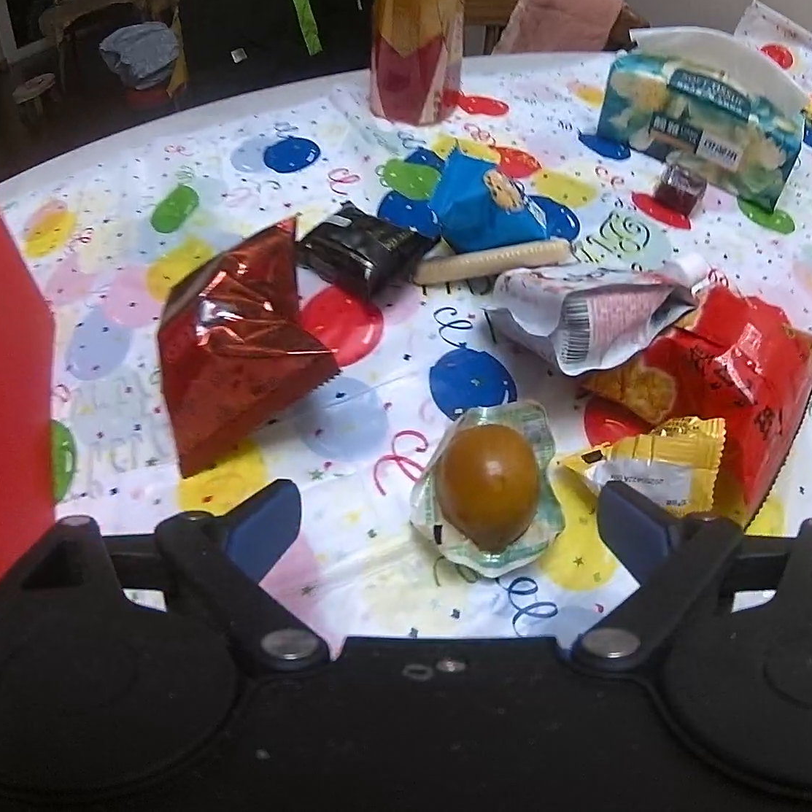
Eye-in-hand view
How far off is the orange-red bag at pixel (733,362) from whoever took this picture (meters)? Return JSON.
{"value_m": 0.195}
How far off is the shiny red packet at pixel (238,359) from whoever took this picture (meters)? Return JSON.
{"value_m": 0.191}
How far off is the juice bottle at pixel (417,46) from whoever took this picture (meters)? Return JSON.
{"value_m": 0.352}
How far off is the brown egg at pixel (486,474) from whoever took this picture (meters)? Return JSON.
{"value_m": 0.187}
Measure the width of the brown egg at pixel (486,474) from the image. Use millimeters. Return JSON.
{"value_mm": 41}
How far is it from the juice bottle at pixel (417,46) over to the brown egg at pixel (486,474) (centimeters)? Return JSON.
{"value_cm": 31.8}
